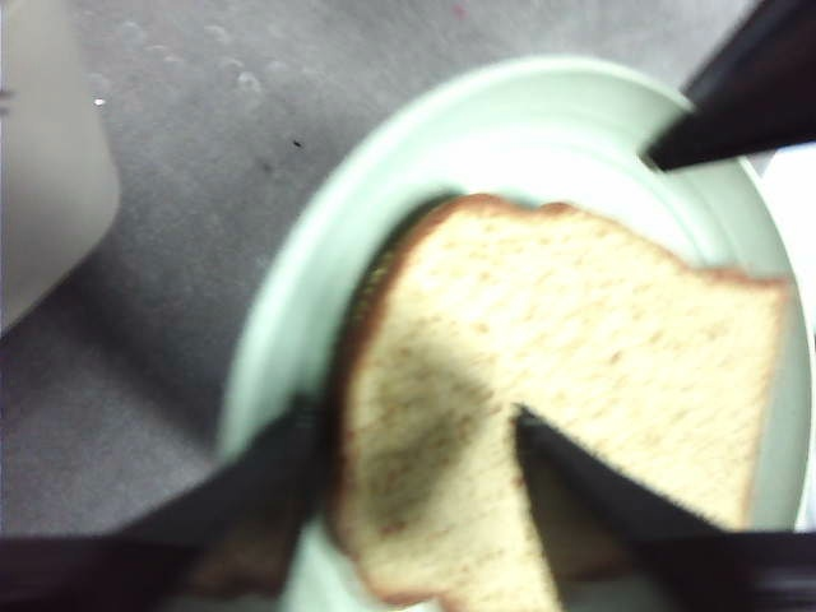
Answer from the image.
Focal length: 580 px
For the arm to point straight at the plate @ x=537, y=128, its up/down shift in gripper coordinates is 6.1 centimetres up.
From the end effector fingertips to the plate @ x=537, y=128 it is 9.1 centimetres.
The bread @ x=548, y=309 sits 15.1 centimetres from the camera.
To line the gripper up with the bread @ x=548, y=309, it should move 3.4 centimetres to the right and 1.8 centimetres up.
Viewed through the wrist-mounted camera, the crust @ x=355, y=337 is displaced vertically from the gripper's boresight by 1.9 centimetres up.
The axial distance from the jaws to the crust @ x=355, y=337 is 0.6 centimetres.
